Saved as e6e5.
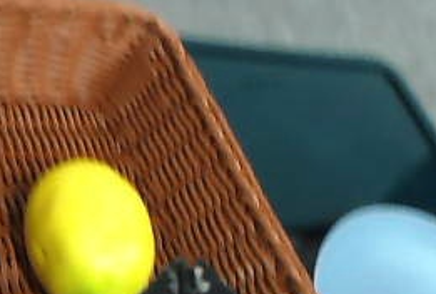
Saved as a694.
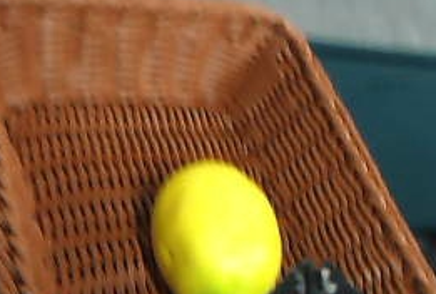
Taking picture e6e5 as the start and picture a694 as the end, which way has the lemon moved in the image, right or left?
right
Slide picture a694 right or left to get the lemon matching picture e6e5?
left
